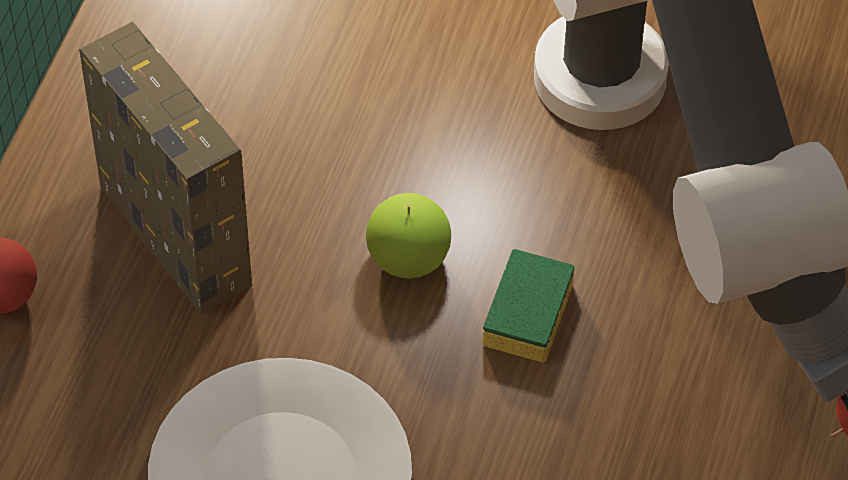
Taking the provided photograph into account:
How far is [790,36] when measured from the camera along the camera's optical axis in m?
2.62

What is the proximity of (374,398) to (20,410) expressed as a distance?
0.31 metres

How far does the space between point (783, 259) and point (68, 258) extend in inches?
30.65

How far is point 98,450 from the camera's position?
7.689 feet

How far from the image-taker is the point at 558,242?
2.47m

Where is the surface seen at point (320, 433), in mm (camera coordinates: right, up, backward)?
(-90, -168, -2350)

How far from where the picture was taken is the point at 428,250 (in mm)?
2402

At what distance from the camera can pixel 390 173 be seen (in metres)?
2.52

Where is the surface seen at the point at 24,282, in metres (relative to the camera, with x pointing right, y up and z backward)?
(-0.354, -0.038, -2.390)

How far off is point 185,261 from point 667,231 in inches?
17.57

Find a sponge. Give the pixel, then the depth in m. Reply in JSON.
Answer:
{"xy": [528, 305], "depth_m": 2.396}

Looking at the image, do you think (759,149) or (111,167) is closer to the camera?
(759,149)

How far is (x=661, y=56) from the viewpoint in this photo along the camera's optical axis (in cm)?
255.6

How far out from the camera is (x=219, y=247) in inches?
93.08

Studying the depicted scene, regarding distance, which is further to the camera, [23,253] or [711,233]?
[23,253]

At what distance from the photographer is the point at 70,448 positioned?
92.31 inches

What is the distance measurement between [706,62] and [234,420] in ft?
1.94
